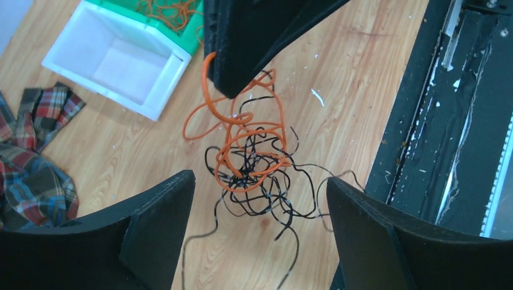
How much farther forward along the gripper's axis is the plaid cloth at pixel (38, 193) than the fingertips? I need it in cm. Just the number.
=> 11.6
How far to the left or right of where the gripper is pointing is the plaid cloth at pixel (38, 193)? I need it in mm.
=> left by 349
